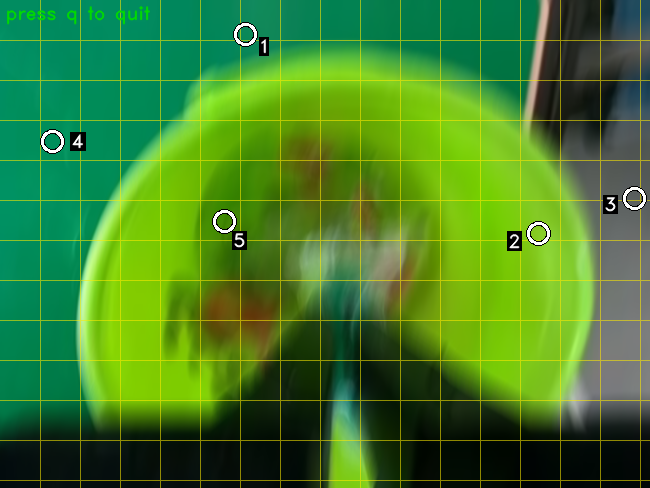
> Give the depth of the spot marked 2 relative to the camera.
I'd estimate 14.0 cm.
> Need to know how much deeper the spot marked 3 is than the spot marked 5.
Roughly 104.9 cm.
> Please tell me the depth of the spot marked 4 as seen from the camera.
It's about 19.7 cm away.
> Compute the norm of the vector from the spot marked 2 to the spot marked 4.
roughly 20.6 cm
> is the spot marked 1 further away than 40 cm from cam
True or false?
False.
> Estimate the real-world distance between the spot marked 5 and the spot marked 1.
Just about 8.8 cm.
